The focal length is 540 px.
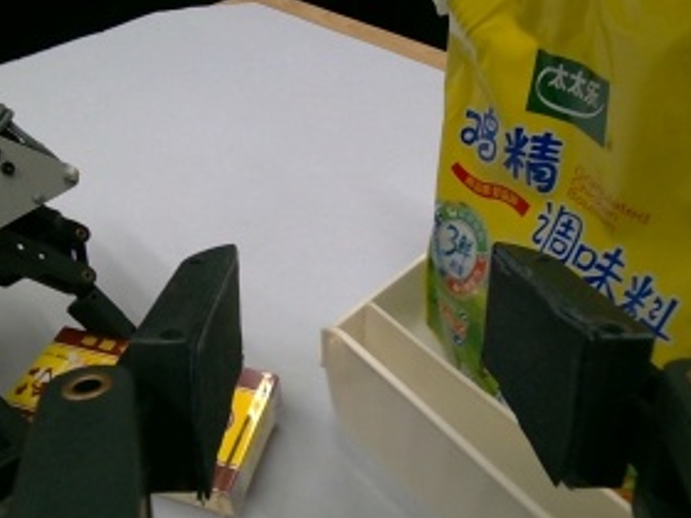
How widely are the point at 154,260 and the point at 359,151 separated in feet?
0.61

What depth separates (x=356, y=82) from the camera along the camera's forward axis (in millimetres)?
523

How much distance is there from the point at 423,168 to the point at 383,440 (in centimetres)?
25.2

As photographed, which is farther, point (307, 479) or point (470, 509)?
point (307, 479)

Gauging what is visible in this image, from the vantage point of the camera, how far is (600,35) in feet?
0.45

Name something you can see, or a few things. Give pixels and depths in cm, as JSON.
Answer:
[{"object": "yellow spouted pouch", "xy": [637, 136], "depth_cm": 13.4}, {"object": "box", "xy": [245, 427], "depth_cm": 23.4}, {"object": "cream tray", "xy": [413, 432], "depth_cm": 19.0}]

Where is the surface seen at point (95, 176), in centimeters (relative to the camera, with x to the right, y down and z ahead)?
(-20.0, -6.6, 41.5)

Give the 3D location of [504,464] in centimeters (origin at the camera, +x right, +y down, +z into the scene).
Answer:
(6.4, 8.3, 22.1)

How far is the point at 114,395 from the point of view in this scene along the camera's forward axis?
0.07m

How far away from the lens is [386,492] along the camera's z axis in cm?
24.6

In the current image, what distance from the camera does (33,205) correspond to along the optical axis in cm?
19.6

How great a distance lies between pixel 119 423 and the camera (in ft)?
0.20

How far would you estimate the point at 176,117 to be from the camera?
1.563 feet

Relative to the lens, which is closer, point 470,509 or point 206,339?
point 206,339

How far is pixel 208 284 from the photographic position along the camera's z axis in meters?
0.09

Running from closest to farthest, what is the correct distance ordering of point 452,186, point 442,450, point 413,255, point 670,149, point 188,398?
point 188,398 < point 670,149 < point 442,450 < point 452,186 < point 413,255

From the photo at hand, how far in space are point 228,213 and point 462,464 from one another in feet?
0.86

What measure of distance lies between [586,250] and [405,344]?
0.295 feet
